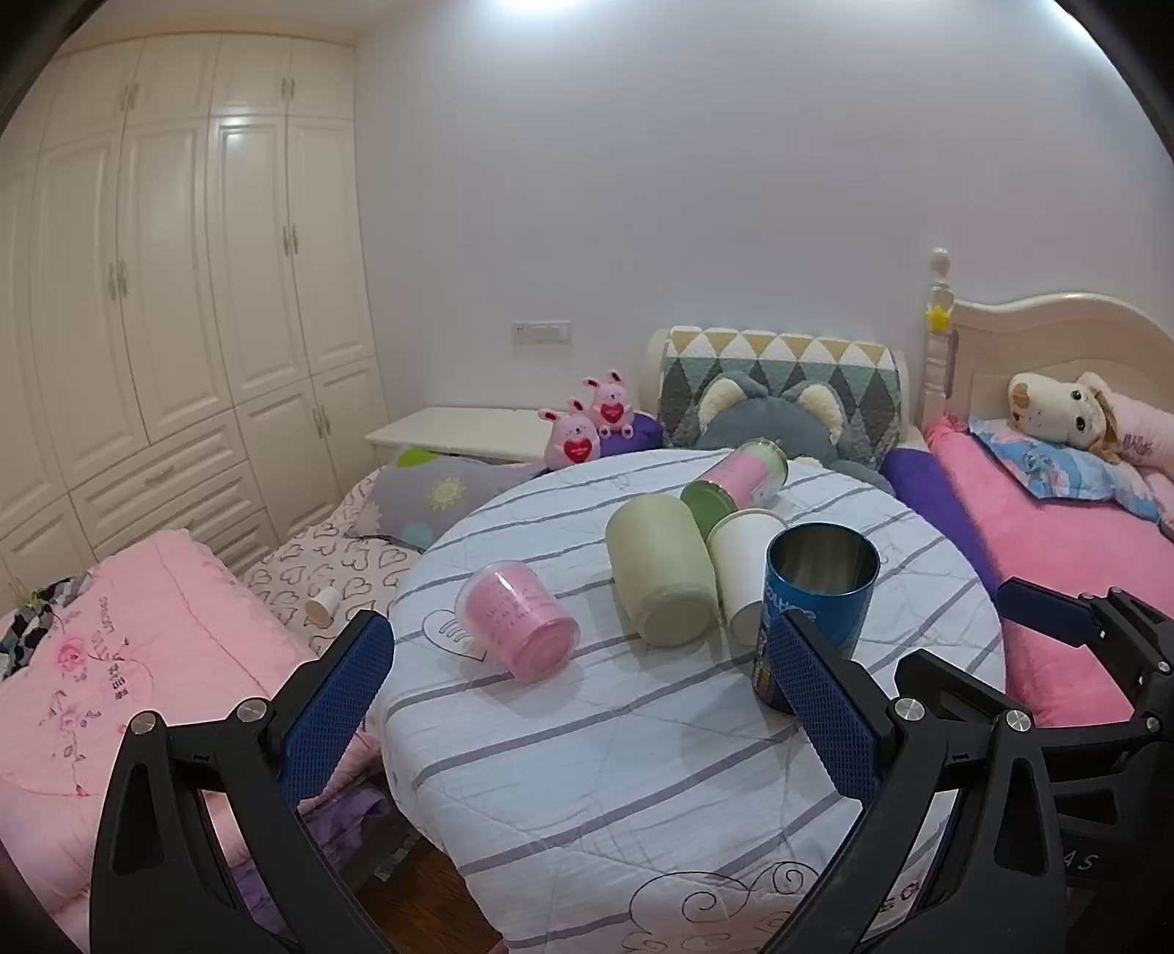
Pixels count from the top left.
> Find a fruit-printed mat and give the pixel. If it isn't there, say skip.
skip
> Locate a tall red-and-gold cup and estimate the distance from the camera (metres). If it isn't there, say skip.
skip
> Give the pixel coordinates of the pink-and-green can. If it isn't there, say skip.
(734, 481)
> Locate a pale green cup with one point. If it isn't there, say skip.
(661, 580)
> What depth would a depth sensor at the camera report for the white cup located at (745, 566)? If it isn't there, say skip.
Approximately 0.300 m.
